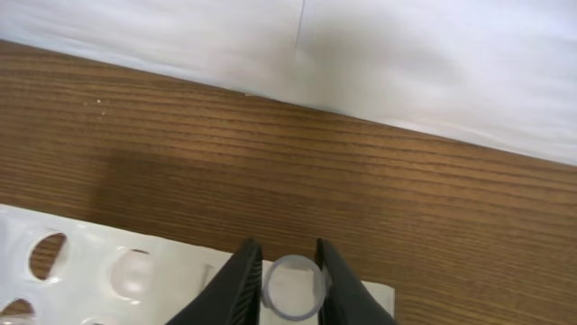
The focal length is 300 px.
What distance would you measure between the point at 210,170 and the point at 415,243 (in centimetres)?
16.6

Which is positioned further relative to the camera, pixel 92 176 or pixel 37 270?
pixel 92 176

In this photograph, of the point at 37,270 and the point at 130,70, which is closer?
the point at 37,270

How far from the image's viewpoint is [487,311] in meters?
0.21

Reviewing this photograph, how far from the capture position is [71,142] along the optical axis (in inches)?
8.84

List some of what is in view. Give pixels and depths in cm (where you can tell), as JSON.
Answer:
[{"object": "clear test tube", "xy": [293, 289]}, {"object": "white wall", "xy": [407, 62], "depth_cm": 19.5}, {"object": "brown wooden table", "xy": [379, 181], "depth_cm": 24.1}, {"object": "white rack", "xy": [107, 270], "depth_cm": 18.5}]

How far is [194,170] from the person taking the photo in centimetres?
22.2

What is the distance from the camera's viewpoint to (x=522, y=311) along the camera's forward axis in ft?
0.71

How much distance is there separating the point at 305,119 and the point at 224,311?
0.659 feet

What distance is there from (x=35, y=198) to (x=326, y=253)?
22.4cm

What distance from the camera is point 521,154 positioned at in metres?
0.26

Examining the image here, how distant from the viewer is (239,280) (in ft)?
0.24

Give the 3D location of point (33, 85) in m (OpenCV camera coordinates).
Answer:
(-0.206, -0.065, 0.239)

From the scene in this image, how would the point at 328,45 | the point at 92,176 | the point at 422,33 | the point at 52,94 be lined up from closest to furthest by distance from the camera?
the point at 422,33
the point at 328,45
the point at 92,176
the point at 52,94

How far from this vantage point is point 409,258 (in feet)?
0.72

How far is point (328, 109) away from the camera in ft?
0.83

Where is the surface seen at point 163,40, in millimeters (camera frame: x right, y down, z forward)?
(-91, -93, 217)

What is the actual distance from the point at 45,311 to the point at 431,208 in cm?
27.3
